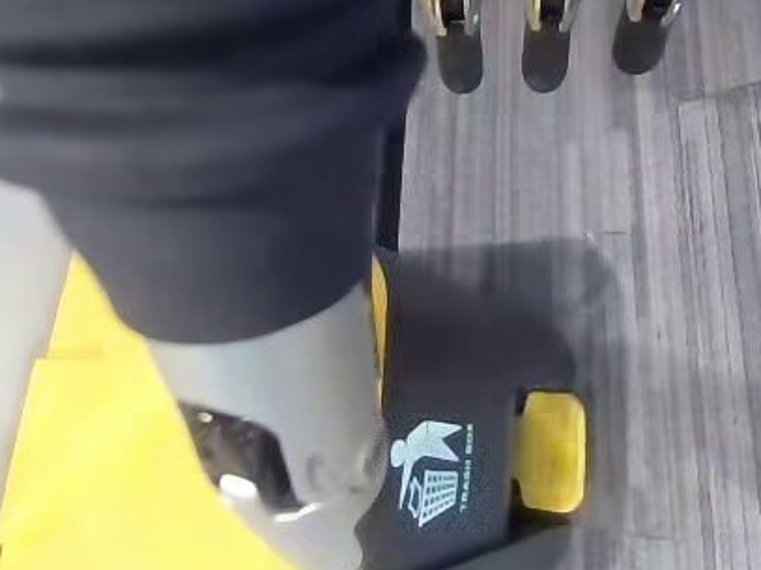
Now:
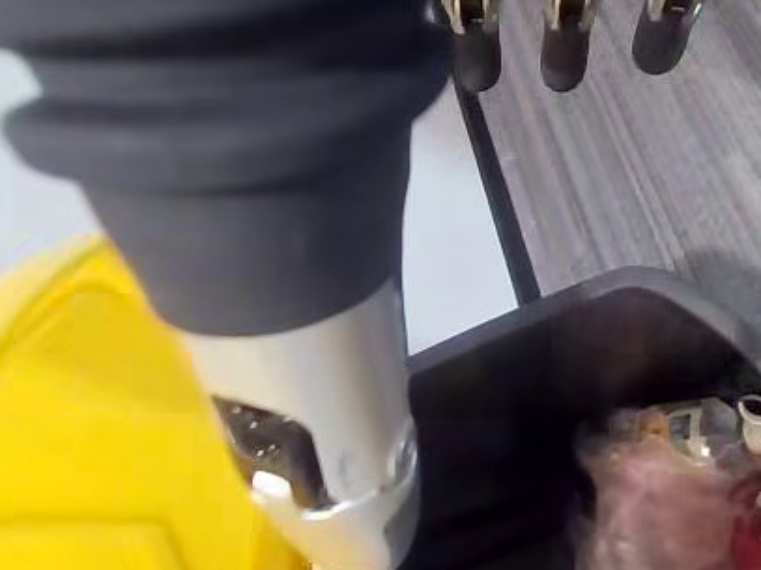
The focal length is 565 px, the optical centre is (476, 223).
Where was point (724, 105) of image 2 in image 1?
[582, 101]
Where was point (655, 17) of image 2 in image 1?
on the gripper
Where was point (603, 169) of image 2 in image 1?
[480, 121]
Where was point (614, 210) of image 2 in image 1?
[475, 159]
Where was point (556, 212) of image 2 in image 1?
[435, 144]
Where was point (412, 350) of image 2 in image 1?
hidden
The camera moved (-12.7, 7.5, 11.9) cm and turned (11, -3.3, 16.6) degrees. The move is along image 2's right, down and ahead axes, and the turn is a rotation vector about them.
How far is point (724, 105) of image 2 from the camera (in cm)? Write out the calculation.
Same point in image 1: (582, 101)
Lens distortion: small
Corrected for the turn = (582, 101) rotated by (-11, 3.3, -16.6) degrees = (589, 180)
Disparity in x = 589 - 724 = -135 px
Pixels from centre = 589 - 476 = 113 px
Depth = (focal length × move right - pixels from centre × move ahead) / disparity = (565 × (-12.7) - 113 × 11.9) / (-135) = (-7175.5 - 1344.7) / (-135) = -8520.2 / (-135) = 63.1 cm
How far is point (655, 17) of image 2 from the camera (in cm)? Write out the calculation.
Same point in image 1: it moves with the camera, so can't triangulate
Depth ≈ 15.7 cm
